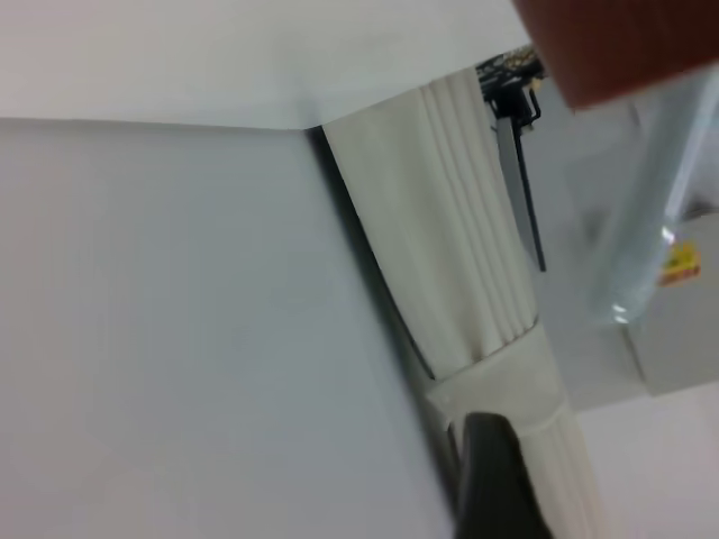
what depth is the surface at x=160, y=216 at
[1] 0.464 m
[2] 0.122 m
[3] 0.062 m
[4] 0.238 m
[1]
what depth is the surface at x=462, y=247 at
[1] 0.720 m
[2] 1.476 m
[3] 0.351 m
[1]
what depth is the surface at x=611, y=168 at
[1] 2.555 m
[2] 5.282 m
[1]
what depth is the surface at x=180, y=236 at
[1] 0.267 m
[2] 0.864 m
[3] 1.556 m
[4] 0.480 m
[4]
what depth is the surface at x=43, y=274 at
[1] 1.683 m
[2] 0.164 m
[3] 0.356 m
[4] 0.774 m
[3]
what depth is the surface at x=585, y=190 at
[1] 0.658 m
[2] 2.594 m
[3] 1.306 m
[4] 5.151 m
[2]
